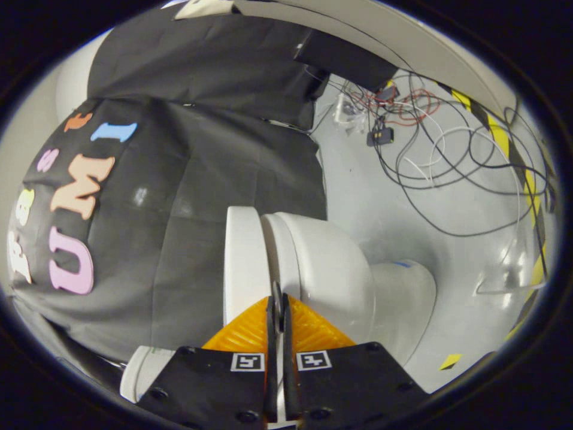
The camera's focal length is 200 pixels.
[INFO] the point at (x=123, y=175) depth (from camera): 634mm
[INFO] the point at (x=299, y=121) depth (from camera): 1110mm
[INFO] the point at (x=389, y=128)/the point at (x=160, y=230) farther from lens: The point at (x=160, y=230)
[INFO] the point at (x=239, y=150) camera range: 903mm
